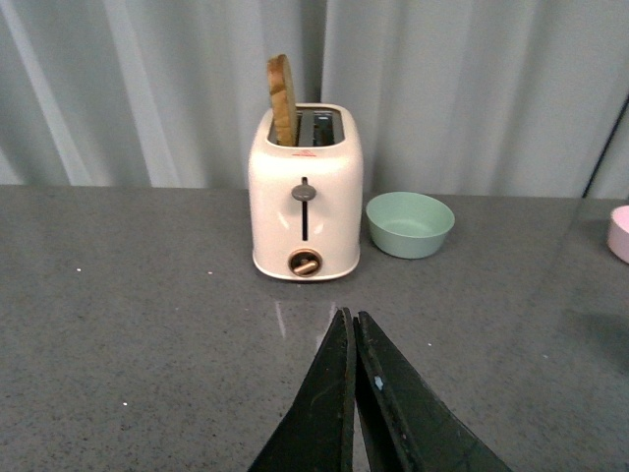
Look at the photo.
Which vertical direction in the image is the brown slice from the pale green bowl at (411, 223)? Answer up or down. -> Up
Answer farther or closer: relative to the camera, which way must the toaster move to reach the pale green bowl at (411, 223)? -> Farther
Toward the toaster, does the brown slice need to move up or down in the image? -> Down
